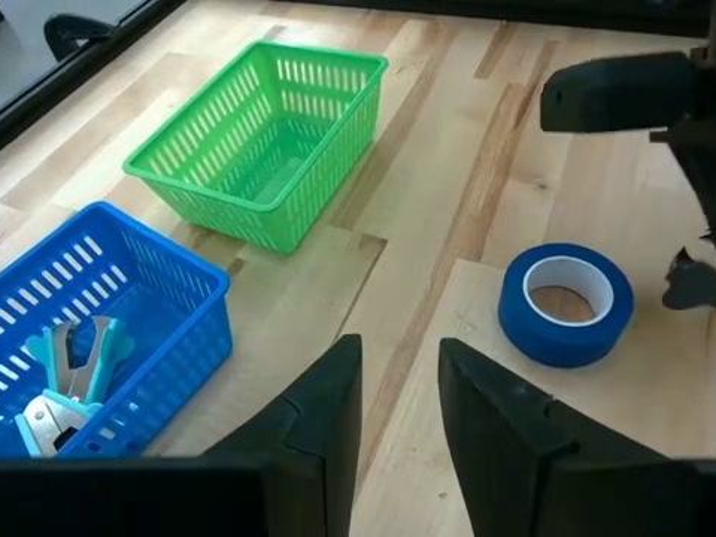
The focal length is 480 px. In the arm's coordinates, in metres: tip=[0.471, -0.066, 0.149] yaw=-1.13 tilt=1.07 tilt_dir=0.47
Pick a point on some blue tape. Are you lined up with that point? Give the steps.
Blue tape: pixel (564, 303)
Spot straight below the gripper: (396, 517)
Gap right in the picture ≈ 0.095 m
Gap up in the picture ≈ 0.100 m
Picture right, in the arm's axes = (cos(yaw), sin(yaw)) = (cos(-1.13), sin(-1.13)) = (0.427, -0.904)
Picture up, in the arm's axes = (-sin(yaw), cos(yaw)) = (0.904, 0.427)
Move = gap right × picture right + gap up × picture up = 0.095 × (0.427, -0.904) + 0.100 × (0.904, 0.427) = (0.131, -0.043) m
New position = tip + move = (0.471, -0.066) + (0.131, -0.043) = (0.602, -0.109) m
Distance to move = √(0.131² + (-0.043)²) = 0.138 m
Lined up (within 0.02 m)? 0.138 ≥ 0.02, so no
